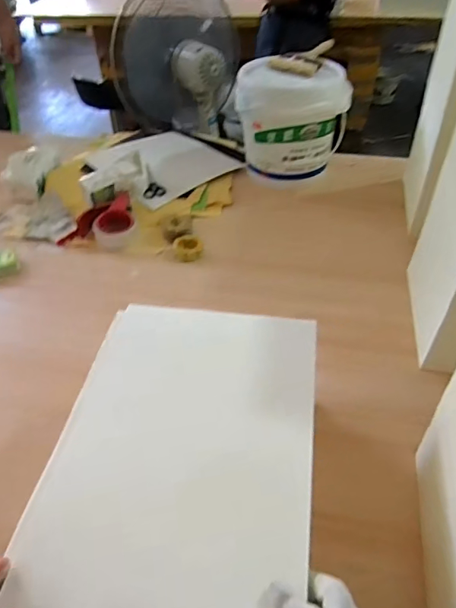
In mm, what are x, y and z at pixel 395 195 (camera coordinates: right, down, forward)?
(413, -266, 1151)

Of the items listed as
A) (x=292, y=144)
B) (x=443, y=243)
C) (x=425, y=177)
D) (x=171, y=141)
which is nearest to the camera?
(x=443, y=243)

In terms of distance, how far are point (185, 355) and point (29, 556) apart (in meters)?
0.265

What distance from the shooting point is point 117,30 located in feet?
4.142

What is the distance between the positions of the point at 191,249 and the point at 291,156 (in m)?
0.342

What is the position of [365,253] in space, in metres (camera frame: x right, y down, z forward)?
(0.306, -0.112, 1.044)

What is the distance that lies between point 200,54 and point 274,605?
1.324m

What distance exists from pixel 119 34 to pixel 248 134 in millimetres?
473

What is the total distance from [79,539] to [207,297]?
23.65 inches

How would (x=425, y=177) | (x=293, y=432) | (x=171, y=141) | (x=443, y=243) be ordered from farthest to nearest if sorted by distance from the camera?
1. (x=171, y=141)
2. (x=425, y=177)
3. (x=443, y=243)
4. (x=293, y=432)

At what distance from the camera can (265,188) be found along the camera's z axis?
118.4 cm

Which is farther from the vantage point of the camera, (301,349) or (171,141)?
(171,141)

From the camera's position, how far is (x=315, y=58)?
1.097 m

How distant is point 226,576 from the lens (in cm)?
42.3

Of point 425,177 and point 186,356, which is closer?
point 186,356

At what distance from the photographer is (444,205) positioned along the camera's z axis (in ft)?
2.556

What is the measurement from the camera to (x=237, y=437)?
0.523 metres

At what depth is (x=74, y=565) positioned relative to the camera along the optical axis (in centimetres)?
43.0

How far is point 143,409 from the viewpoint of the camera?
0.552 metres

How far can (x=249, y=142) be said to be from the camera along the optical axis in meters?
1.158

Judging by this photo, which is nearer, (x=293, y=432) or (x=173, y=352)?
(x=293, y=432)

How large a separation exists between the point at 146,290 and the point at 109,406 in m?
0.464

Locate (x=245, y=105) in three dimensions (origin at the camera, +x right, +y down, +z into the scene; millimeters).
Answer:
(40, -466, 1099)
